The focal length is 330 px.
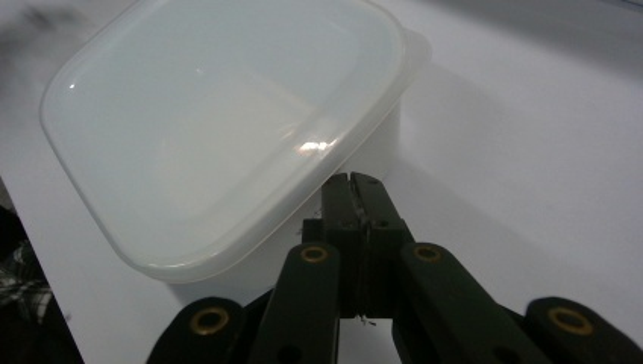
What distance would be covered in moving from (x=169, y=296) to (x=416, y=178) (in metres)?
0.130

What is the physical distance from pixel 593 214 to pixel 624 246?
14 mm

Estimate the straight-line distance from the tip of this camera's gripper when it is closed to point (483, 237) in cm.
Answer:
6.3

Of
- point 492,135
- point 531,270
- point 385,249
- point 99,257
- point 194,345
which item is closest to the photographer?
point 194,345

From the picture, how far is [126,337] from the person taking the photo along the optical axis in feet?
0.508

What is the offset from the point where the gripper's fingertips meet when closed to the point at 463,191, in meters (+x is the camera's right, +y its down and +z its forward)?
(0.053, -0.004, 0.030)

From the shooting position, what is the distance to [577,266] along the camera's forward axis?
12.1cm

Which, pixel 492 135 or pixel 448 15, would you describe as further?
pixel 448 15

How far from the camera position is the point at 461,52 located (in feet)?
0.566

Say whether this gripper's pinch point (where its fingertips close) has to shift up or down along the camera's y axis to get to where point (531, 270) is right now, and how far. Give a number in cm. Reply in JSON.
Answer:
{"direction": "down", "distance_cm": 2.5}

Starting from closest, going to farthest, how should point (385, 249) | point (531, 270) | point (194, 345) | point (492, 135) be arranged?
point (194, 345) < point (385, 249) < point (531, 270) < point (492, 135)

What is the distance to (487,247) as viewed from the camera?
0.131 metres

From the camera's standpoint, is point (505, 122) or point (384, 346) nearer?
point (384, 346)

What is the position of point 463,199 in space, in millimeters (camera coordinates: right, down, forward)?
(62, 7, 141)

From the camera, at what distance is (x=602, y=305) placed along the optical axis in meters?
0.115

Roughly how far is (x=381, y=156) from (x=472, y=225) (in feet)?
0.166

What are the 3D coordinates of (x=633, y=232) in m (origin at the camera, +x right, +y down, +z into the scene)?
(0.116, 0.019, 0.121)

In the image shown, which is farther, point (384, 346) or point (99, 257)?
point (99, 257)

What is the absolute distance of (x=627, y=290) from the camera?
11.5cm

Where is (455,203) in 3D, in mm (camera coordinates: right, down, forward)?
(58, 9, 141)

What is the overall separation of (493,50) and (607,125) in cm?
6.2

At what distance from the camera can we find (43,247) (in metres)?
0.185

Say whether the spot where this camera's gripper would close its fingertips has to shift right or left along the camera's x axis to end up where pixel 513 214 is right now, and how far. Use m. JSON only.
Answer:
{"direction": "right", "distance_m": 0.070}

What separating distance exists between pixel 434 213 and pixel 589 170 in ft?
0.211

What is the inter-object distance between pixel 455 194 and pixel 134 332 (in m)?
0.162

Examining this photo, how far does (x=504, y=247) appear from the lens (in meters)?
0.130

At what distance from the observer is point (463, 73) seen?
167mm
